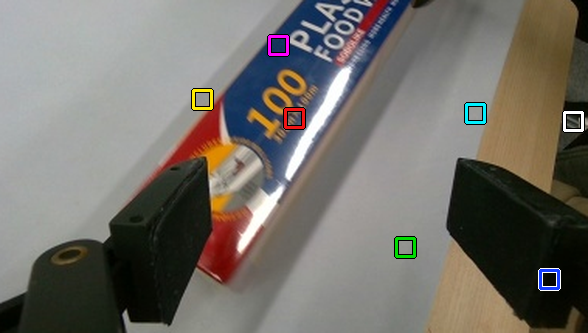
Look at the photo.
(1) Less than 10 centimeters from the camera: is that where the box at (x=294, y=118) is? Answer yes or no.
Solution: no
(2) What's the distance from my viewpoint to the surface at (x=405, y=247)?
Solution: Looks like 21.5 centimeters.
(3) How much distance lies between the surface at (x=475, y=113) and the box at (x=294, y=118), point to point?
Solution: approx 17.4 centimeters
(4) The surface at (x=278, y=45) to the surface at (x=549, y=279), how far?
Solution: Approximately 16.2 centimeters.
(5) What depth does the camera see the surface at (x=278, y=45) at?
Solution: Around 18.8 centimeters.
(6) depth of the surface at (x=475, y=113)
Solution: 26.8 centimeters from the camera.
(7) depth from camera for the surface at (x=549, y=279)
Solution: I'd estimate 6.6 centimeters.
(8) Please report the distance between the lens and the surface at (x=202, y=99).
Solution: It's roughly 23.9 centimeters from the lens.
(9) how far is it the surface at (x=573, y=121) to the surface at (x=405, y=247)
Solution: I get 137.4 centimeters.
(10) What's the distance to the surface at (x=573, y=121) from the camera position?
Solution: Roughly 119.9 centimeters from the viewpoint.
